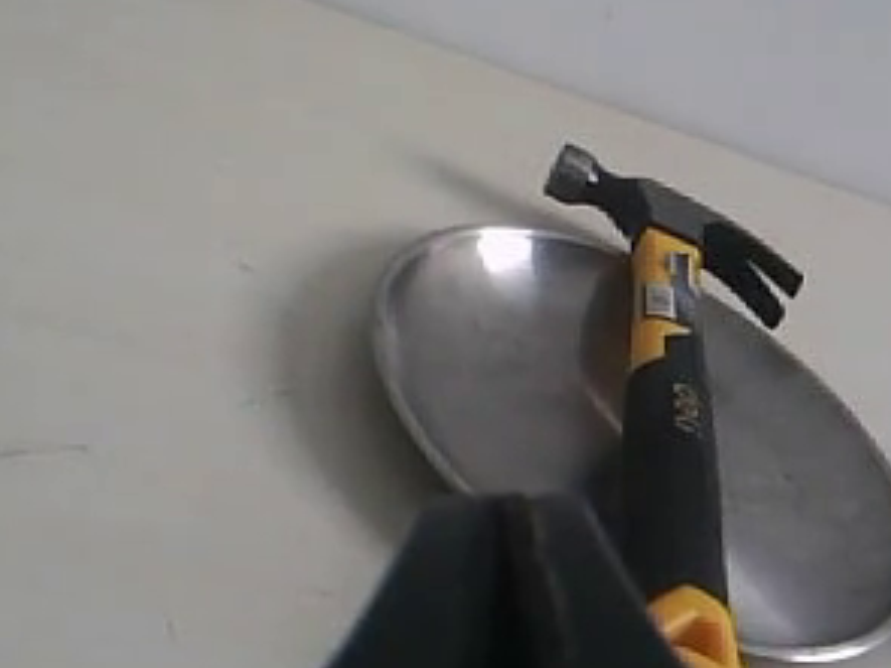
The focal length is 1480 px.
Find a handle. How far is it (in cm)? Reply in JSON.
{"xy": [672, 494], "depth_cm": 40.9}
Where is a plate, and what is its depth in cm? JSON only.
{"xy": [496, 318], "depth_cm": 51.6}
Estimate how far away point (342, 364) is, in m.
0.468
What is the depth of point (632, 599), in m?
0.098
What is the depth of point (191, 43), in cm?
60.1
